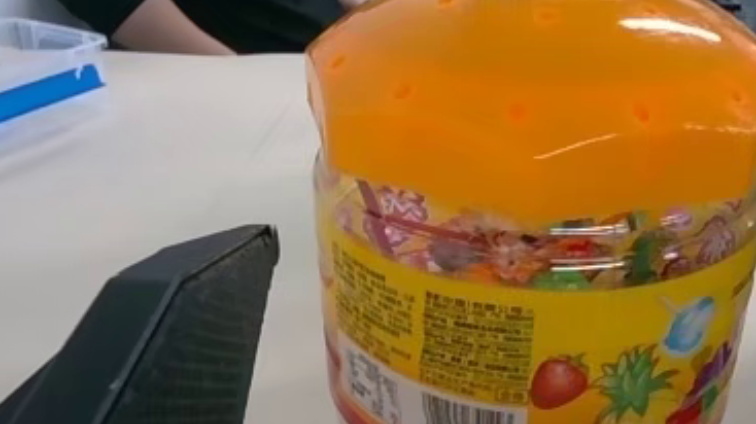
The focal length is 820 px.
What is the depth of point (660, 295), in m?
0.181
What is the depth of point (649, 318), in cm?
18.2
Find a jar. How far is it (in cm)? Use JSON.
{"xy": [534, 332], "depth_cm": 17.8}
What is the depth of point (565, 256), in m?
0.172
